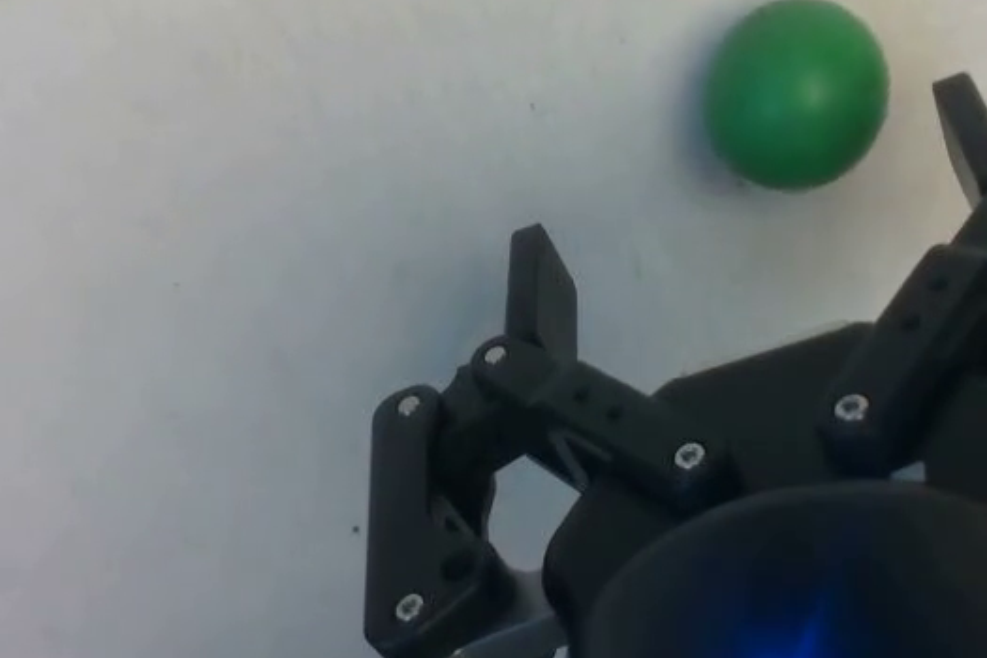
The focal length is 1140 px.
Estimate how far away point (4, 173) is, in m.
0.31
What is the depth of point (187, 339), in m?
0.33
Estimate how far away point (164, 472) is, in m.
0.36
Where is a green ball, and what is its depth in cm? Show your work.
Position in the image: (799, 74)
Edges: (705, 93), (888, 93)
Apparent span = 888 - 705 = 183 px
Actual span ~ 4.1 cm
Distance from the camera = focal length * actual span / apparent span = 1140 * 4.1 / 183 = 25.5 cm
